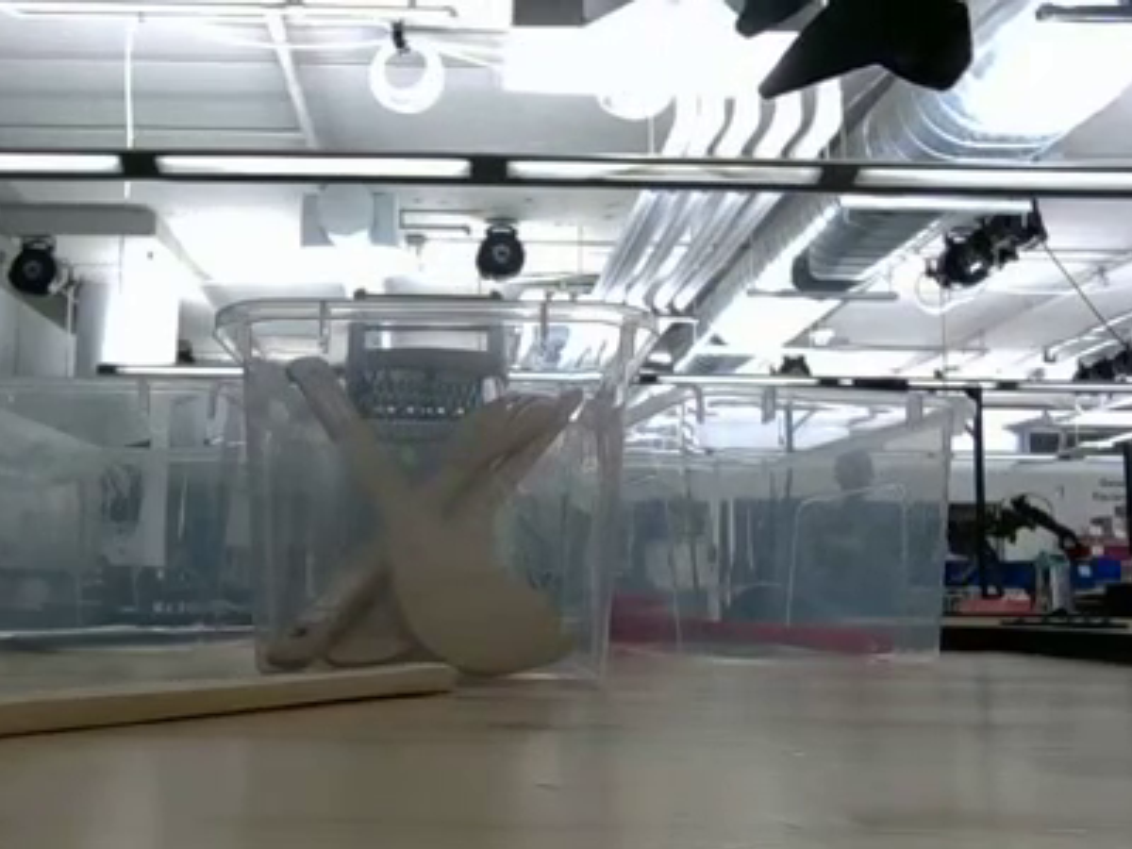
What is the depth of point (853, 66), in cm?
45.4
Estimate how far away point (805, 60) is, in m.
0.456
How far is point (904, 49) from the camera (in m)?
0.452
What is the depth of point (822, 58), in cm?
45.3
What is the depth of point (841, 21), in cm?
45.6
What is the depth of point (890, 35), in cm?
44.2
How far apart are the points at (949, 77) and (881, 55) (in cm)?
5.6
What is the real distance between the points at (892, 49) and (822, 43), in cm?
3.3
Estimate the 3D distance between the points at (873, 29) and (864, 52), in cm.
1.2
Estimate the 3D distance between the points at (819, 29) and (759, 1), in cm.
5.8
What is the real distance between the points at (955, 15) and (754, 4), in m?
0.118
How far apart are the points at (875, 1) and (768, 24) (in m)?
0.076
